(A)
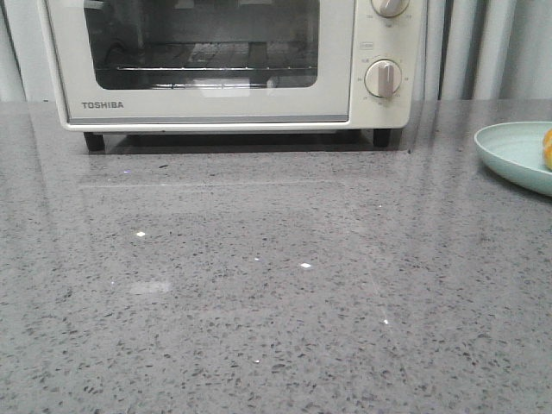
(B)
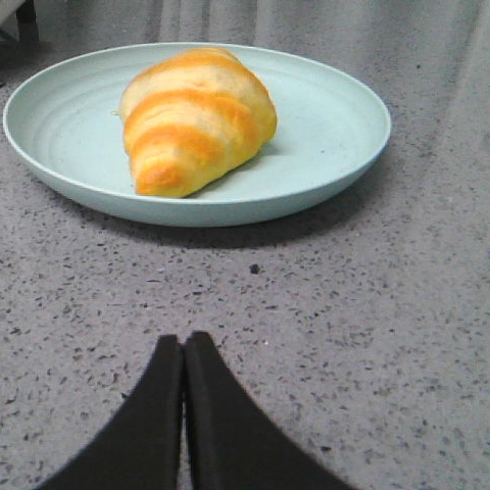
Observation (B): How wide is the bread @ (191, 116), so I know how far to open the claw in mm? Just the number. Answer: 78
